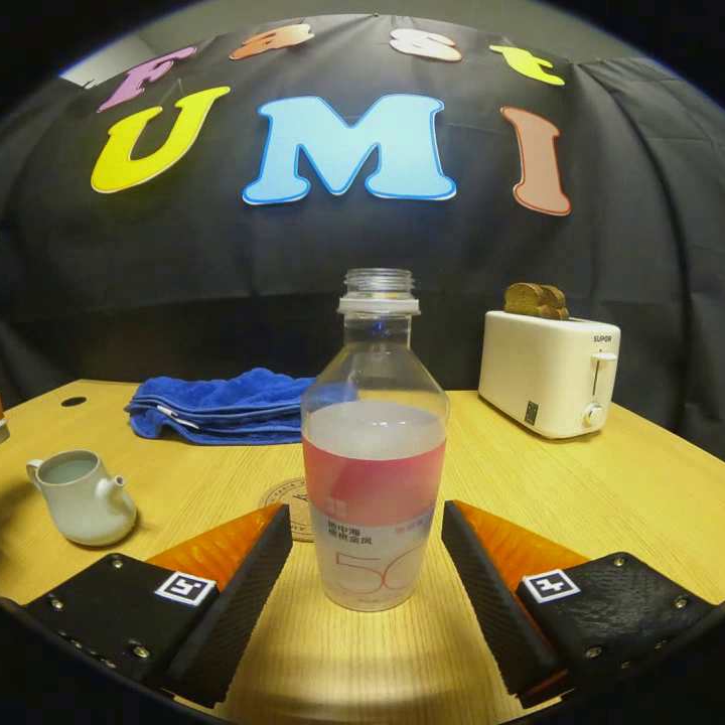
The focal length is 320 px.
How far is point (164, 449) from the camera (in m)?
0.329
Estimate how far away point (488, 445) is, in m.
0.354
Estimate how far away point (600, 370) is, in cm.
31.6
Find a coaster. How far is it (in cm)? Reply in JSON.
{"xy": [290, 491], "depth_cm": 25.8}
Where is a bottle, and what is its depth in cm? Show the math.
Location: (376, 404)
Opposite edges: (302, 440), (445, 440)
Apparent span = 445 - 302 = 143 px
True span ≈ 5.1 cm
Depth = focal length * true span / apparent span = 320 * 5.1 / 143 = 11.4 cm
